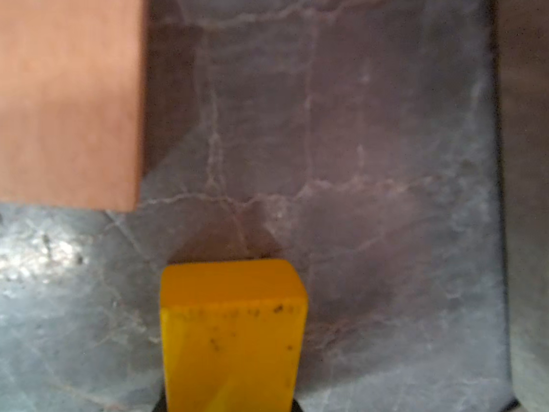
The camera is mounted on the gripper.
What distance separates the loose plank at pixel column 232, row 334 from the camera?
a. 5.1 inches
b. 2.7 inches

b.

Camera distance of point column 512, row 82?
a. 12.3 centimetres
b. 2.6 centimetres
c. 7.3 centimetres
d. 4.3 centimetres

c.

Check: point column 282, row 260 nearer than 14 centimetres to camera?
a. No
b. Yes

b.

